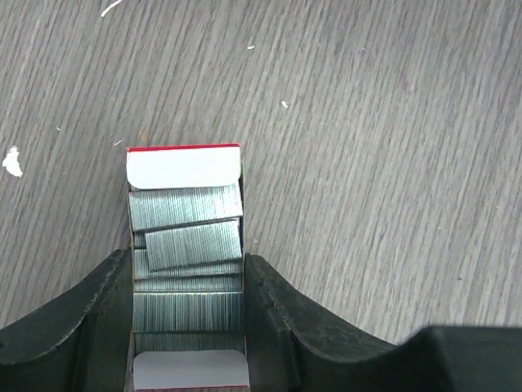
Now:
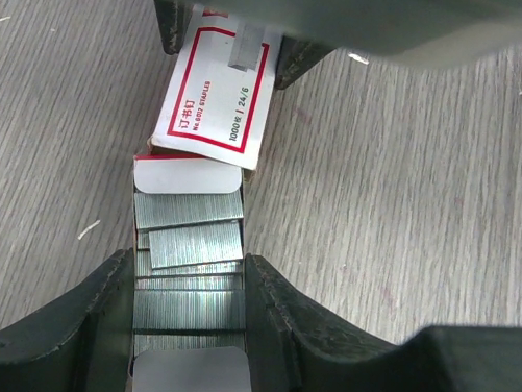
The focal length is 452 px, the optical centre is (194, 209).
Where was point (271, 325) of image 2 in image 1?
on the gripper
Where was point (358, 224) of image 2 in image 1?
[381, 9]
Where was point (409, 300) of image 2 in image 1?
[424, 84]
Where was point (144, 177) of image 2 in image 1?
moved
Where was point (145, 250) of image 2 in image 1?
moved
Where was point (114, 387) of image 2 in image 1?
on the gripper
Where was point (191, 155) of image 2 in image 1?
moved
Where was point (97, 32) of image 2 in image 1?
out of view
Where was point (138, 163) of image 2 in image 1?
moved
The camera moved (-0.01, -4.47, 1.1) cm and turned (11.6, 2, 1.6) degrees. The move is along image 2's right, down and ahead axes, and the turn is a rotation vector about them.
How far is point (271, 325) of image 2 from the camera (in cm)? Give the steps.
Match in image 1: it moves with the camera, so can't triangulate
Depth ≈ 8.8 cm
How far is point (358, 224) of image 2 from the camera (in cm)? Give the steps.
Match in image 1: (381, 9)
Lens distortion: small
With the camera's turn undone = (381, 9) rotated by (-11.6, -2, -1.6) degrees = (347, 108)
Disparity in y = 108 - 224 = -116 px
Pixels from centre = 108 - 209 = -101 px
Depth = (focal length · move down - pixels from centre · move ahead) / disparity = (452 · (-4.47) - (-101) · 1.1) / (-116) = (-2020.44 - (-111.1)) / (-116) = -1909.34 / (-116) = 16.5 cm
